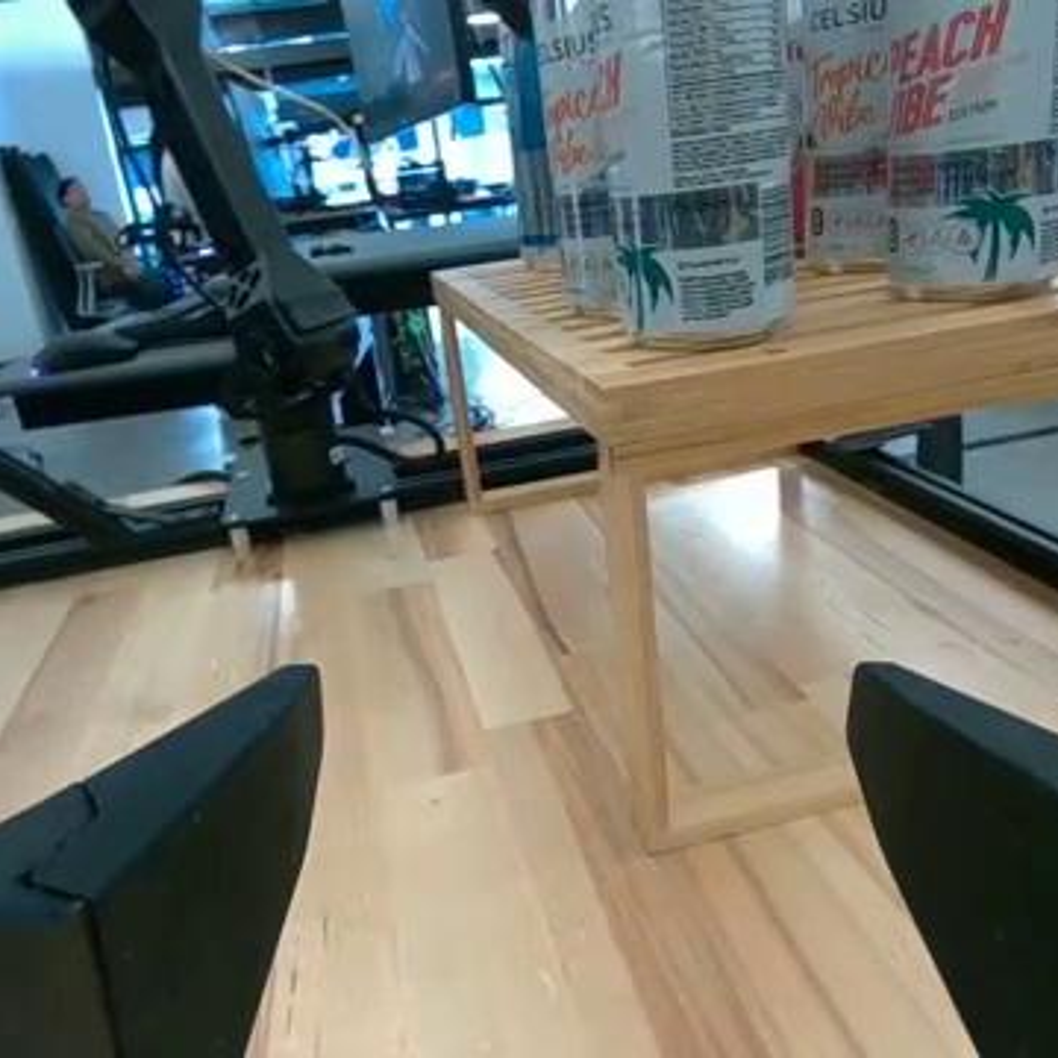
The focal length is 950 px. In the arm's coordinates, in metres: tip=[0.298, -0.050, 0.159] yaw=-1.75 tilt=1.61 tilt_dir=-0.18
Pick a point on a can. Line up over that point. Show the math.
Can: at (988, 54)
Spot straight below the gripper: below the picture
Gap right in the picture: about 0.146 m
Gap up in the picture: about 0.217 m
Picture right, in the arm's axes = (cos(yaw), sin(yaw)) = (cos(-1.75), sin(-1.75)) = (-0.178, -0.984)
Picture up, in the arm's axes = (-sin(yaw), cos(yaw)) = (0.984, -0.178)
Move = gap right * picture right + gap up * picture up = 0.146 * (-0.178, -0.984) + 0.217 * (0.984, -0.178) = (0.188, -0.182) m
New position = tip + move = (0.298, -0.050) + (0.188, -0.182) = (0.486, -0.232) m
Distance to move = sqrt(0.188^2 + (-0.182)^2) = 0.262 m
Lined up to begin with (within 0.02 m)? 0.262 >= 0.02, so no
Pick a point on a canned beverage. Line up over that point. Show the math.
Canned beverage: at (844, 177)
Spot straight below the gripper: below the picture
Gap right in the picture: about 0.134 m
Gap up in the picture: about 0.314 m
Picture right, in the arm's axes = (cos(yaw), sin(yaw)) = (cos(-1.75), sin(-1.75)) = (-0.178, -0.984)
Picture up, in the arm's axes = (-sin(yaw), cos(yaw)) = (0.984, -0.178)
Move = gap right * picture right + gap up * picture up = 0.134 * (-0.178, -0.984) + 0.314 * (0.984, -0.178) = (0.285, -0.188) m
New position = tip + move = (0.298, -0.050) + (0.285, -0.188) = (0.583, -0.238) m
Distance to move = sqrt(0.285^2 + (-0.188)^2) = 0.341 m
Lined up to begin with (within 0.02 m)? 0.341 >= 0.02, so no
